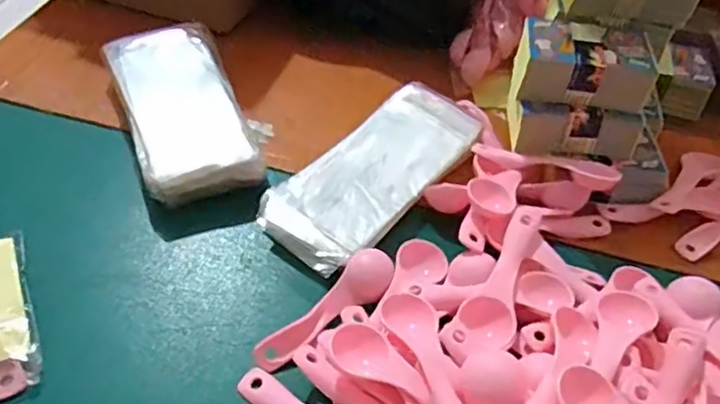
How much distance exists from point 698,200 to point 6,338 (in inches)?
19.98

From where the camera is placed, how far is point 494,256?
0.437 m

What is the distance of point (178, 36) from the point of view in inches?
21.43

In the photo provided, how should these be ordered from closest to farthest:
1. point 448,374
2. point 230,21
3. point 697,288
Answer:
point 448,374, point 697,288, point 230,21

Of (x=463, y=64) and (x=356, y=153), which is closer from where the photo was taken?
(x=356, y=153)

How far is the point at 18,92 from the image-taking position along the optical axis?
0.554 metres

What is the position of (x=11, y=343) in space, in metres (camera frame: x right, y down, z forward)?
(-0.210, 0.086, 0.380)

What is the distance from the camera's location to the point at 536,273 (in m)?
0.428

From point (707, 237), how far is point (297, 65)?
38.2cm

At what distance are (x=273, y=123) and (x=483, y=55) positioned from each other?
0.208m

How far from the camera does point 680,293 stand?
16.71 inches

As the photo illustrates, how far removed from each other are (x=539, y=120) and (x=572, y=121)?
24mm

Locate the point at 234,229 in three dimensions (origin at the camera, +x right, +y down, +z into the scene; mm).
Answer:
(-93, 20, 469)

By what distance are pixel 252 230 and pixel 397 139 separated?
0.446 ft

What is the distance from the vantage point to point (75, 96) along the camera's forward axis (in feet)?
1.832

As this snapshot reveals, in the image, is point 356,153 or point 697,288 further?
point 356,153

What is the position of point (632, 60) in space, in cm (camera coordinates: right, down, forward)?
(19.6, -10.2, 45.2)

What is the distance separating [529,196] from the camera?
492 millimetres

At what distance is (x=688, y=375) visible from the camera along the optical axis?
36.5cm

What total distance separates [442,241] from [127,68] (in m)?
0.297

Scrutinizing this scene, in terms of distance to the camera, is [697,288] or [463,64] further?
[463,64]

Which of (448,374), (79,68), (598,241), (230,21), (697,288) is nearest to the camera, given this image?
(448,374)

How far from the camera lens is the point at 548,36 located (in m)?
0.477
